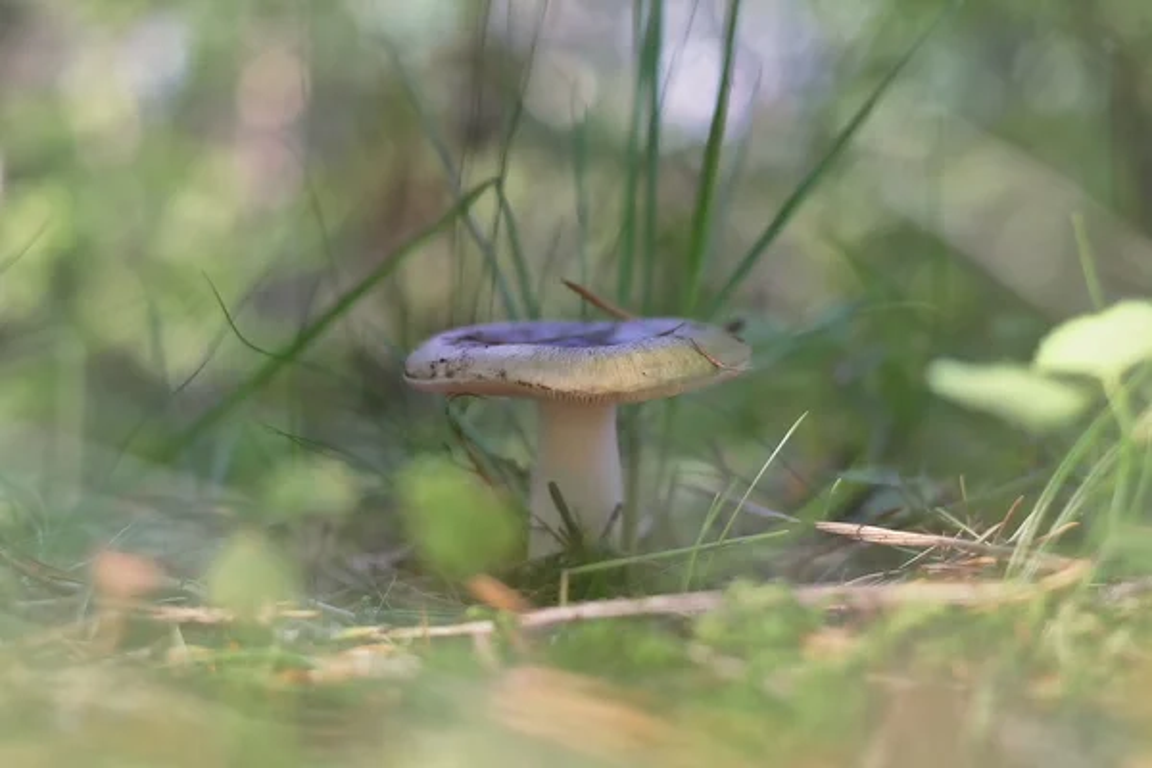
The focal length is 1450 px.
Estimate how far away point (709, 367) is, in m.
0.322
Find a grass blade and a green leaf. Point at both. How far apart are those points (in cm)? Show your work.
Grass blade: at (321, 325), depth ≈ 33.7 cm
Green leaf: at (1008, 392), depth ≈ 32.5 cm
Gap in the image plane ≈ 15.7 cm
Depth gap = 33.7 − 32.5 = 1.2 cm
Total distance = √(gap in the image plane² + depth gap²) = √(15.7² + 1.2²) = 15.7 cm
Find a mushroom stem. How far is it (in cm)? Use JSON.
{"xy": [575, 473], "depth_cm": 35.7}
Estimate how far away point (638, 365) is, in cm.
31.6
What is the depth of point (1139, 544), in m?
0.257
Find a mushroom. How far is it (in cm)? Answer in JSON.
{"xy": [576, 396], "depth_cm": 32.1}
